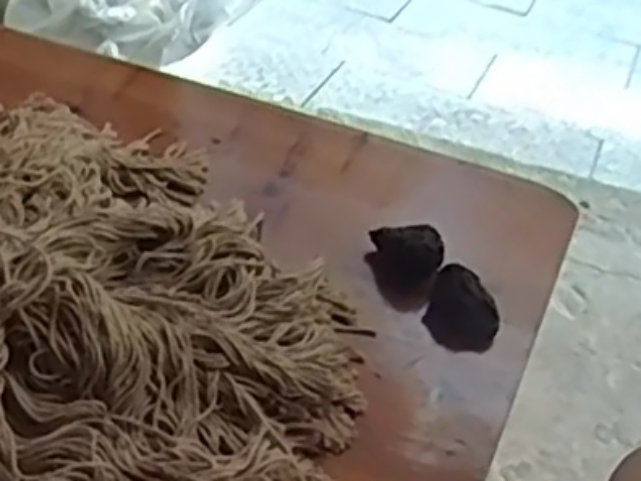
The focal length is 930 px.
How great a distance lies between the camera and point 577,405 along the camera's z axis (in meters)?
1.319

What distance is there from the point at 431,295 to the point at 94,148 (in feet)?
0.730

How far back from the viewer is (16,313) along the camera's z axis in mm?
423

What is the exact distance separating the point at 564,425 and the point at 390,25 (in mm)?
1269

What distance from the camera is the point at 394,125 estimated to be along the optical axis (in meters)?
1.834

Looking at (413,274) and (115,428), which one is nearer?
(115,428)

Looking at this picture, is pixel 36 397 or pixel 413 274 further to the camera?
pixel 413 274

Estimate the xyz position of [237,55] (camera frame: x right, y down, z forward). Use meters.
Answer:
(-0.183, -0.394, 2.057)

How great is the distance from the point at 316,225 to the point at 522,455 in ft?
2.679

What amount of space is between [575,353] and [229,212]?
96.6cm

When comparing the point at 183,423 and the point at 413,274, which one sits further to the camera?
the point at 413,274

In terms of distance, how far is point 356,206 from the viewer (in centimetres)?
57.5

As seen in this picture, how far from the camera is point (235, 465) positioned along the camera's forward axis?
0.394m

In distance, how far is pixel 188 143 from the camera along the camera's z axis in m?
0.615

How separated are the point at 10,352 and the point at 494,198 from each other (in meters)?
0.313

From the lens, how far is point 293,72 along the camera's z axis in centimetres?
204.5

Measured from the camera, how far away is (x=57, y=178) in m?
0.520

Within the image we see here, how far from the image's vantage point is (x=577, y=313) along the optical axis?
1465 millimetres

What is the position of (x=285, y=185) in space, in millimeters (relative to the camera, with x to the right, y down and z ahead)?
(-22, -33, 590)

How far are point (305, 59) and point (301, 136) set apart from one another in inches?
59.36

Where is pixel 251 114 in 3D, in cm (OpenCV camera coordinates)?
(-4.7, -8.4, 64.0)
